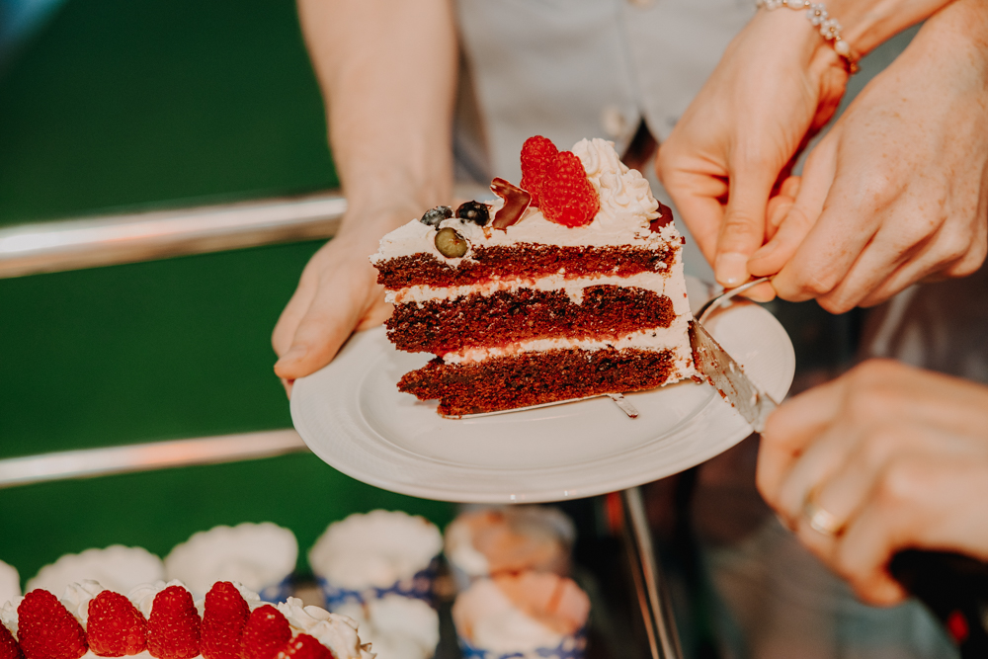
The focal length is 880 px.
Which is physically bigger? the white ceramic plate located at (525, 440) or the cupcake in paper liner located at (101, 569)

the white ceramic plate

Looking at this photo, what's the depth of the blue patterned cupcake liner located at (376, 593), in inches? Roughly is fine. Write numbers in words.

sixteen inches

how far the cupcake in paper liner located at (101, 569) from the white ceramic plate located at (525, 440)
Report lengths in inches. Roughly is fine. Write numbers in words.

seven inches

